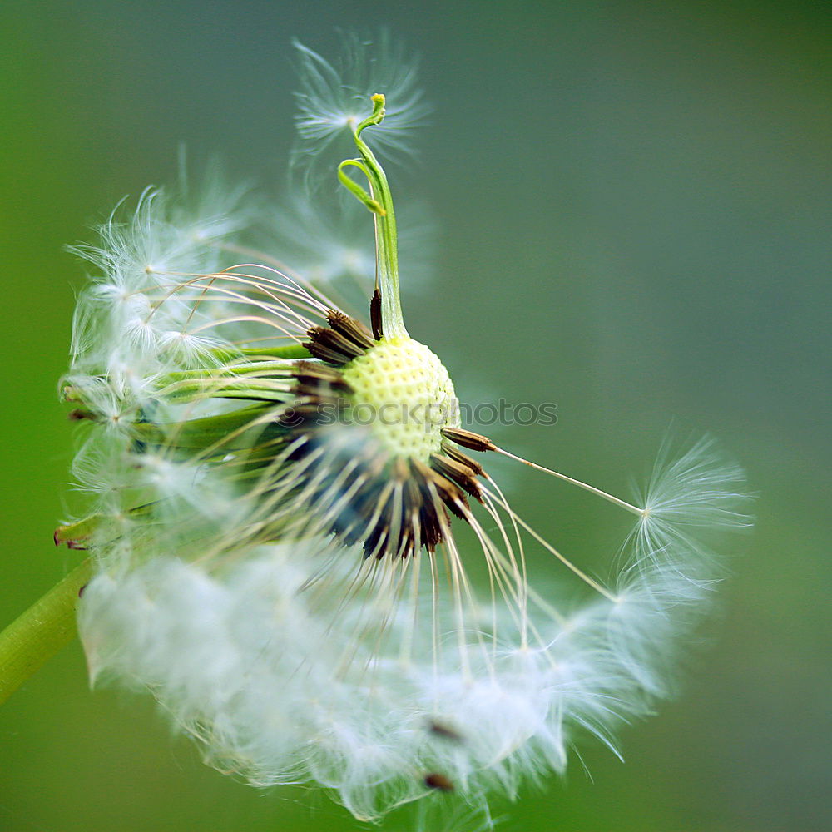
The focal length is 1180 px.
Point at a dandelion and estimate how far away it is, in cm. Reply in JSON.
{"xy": [342, 525], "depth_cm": 6.8}
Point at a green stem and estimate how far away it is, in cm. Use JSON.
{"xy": [381, 222], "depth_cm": 7.1}
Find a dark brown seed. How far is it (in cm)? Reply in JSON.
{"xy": [457, 474], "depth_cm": 7.0}
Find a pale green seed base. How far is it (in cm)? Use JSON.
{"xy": [403, 397], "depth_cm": 6.7}
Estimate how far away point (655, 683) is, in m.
0.07
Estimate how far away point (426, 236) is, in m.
0.09
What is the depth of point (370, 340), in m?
0.07
